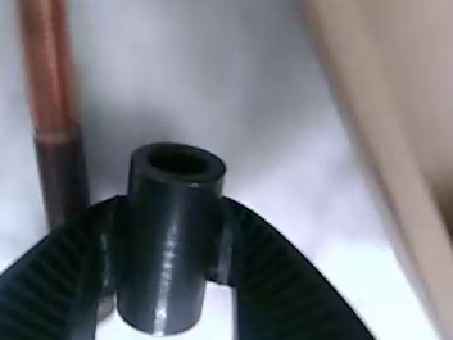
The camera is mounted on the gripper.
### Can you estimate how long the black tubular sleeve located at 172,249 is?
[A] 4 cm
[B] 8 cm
A

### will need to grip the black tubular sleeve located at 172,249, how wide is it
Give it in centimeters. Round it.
2 cm

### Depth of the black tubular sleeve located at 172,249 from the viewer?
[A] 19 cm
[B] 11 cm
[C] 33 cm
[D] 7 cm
B

